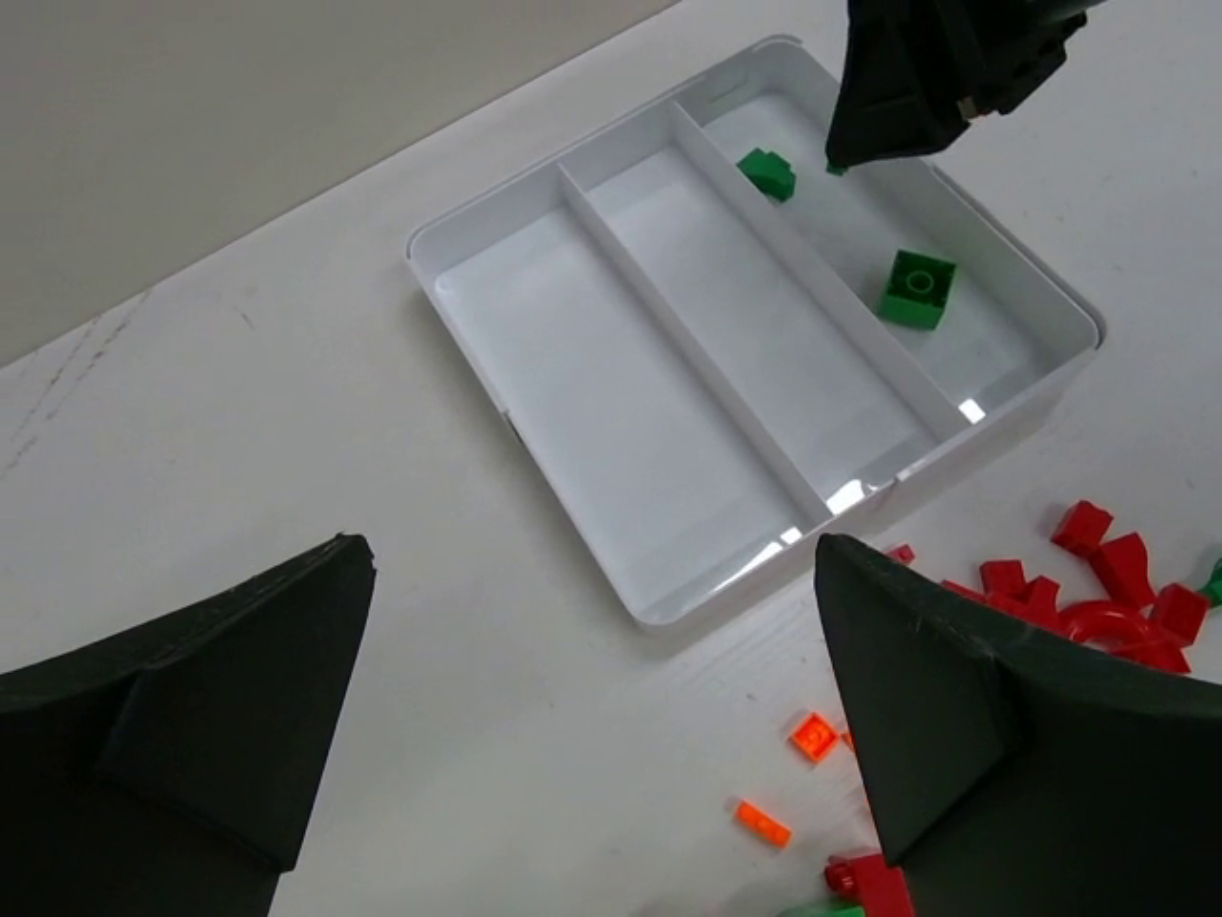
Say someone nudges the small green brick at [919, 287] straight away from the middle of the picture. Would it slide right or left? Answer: right
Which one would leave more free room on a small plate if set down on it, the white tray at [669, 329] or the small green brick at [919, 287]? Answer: the small green brick
